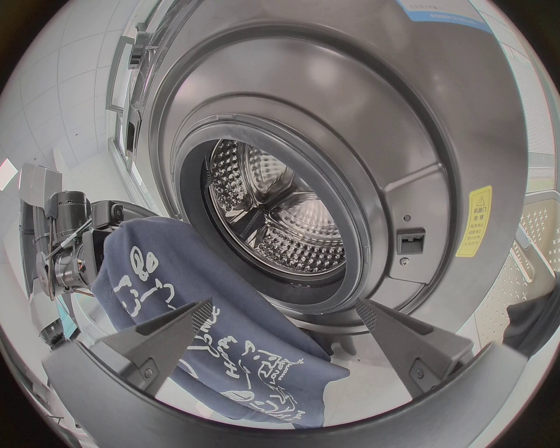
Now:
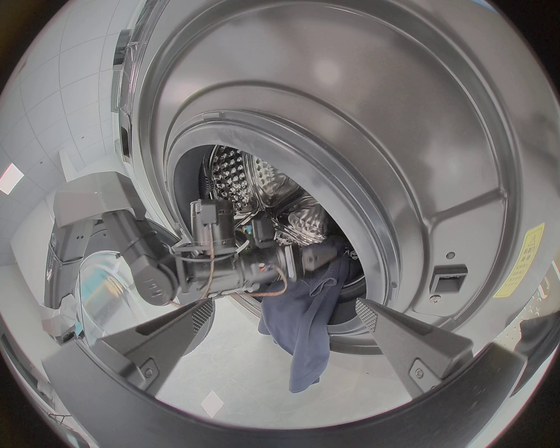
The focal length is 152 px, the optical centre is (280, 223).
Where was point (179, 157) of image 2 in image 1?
[190, 150]
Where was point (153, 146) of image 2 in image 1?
[160, 142]
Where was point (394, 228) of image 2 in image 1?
[361, 201]
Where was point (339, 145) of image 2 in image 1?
[319, 141]
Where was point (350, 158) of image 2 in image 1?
[326, 150]
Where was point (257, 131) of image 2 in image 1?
[261, 131]
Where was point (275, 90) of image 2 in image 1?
[275, 102]
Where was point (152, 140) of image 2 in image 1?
[161, 136]
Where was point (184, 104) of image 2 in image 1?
[198, 106]
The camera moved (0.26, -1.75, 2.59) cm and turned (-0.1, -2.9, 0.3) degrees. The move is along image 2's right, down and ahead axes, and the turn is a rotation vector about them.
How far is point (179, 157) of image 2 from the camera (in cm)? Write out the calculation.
Same point in image 1: (190, 150)
Lens distortion: too large to triangulate
Estimated depth ≈ 11.9 cm
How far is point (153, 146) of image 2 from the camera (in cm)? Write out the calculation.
Same point in image 1: (160, 142)
Lens distortion: too large to triangulate
Estimated depth ≈ 14.4 cm
